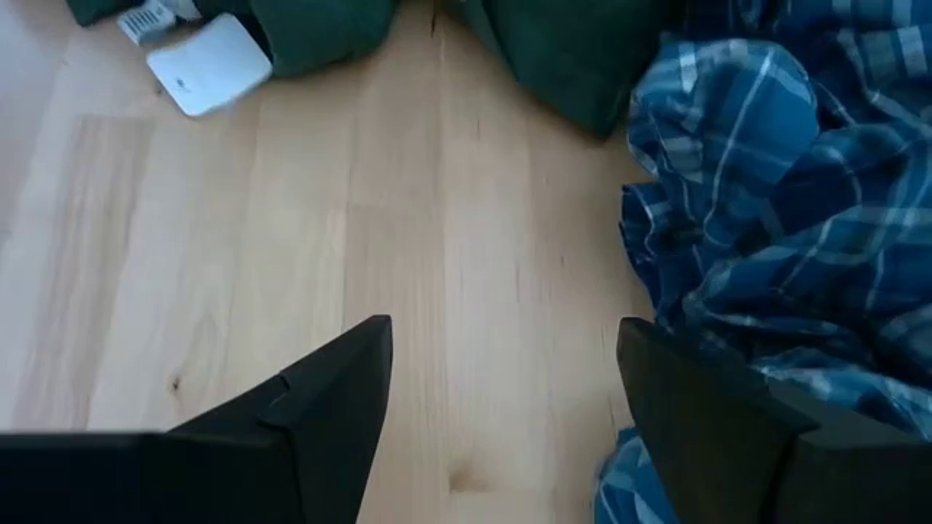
Operator: Must the jaws be moved left so they line up with the white tag seen at (211,63)? (yes/no)
Robot: Yes
Operator: How far should I advance the hand so its fingertips are level with the white tag seen at (211,63)? Tell me briefly.
Robot: Around 16.2 centimeters forward.
